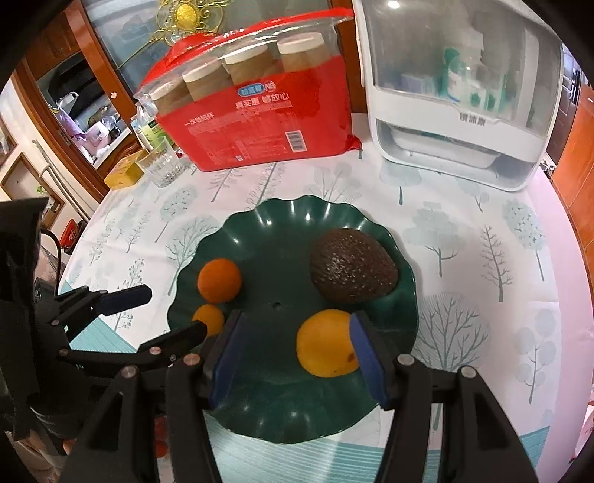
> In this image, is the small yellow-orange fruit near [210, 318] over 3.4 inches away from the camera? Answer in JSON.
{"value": true}
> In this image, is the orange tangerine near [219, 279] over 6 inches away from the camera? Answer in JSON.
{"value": true}
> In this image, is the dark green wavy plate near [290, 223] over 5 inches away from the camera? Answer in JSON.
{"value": true}
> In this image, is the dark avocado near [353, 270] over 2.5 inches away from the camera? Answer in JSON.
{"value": true}
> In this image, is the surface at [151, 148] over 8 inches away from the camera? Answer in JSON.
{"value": true}
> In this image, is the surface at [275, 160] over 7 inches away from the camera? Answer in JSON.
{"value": true}
